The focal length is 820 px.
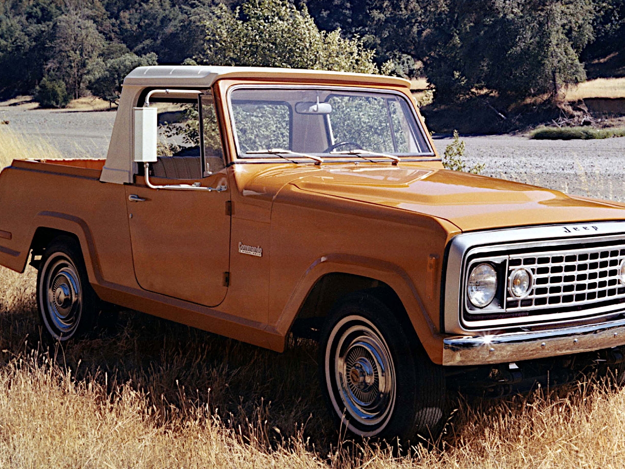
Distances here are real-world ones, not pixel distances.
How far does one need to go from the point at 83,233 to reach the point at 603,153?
23.7 meters

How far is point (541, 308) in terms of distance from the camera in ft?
12.2

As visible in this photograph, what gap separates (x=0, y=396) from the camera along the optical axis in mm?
4733

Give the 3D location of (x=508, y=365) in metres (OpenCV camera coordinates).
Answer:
(0.95, 0.63, 3.94)

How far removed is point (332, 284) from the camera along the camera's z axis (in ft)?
14.1

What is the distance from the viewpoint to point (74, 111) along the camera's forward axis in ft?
184

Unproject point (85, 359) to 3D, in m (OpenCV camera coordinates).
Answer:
(-1.54, 0.85, 5.63)

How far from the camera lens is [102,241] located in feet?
18.2

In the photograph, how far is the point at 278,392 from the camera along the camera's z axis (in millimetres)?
4931

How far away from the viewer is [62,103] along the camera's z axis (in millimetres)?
62463

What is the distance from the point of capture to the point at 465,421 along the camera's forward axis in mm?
4258

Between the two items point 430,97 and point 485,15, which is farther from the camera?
point 485,15

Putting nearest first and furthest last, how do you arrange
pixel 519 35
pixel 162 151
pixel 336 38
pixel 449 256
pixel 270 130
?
pixel 449 256 < pixel 270 130 < pixel 162 151 < pixel 336 38 < pixel 519 35

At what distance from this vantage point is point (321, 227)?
4032mm

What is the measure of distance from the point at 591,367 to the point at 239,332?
2049 mm

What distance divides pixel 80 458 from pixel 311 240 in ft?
5.04

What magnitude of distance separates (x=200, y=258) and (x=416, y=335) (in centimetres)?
155

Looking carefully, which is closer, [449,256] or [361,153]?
[449,256]

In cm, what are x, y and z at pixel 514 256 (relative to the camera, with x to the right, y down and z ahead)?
(90, 10, 360)

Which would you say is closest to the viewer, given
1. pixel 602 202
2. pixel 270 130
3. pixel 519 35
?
pixel 602 202

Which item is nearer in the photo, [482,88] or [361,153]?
[361,153]

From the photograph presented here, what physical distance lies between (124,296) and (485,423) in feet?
8.16

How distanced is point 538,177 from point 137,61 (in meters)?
48.7
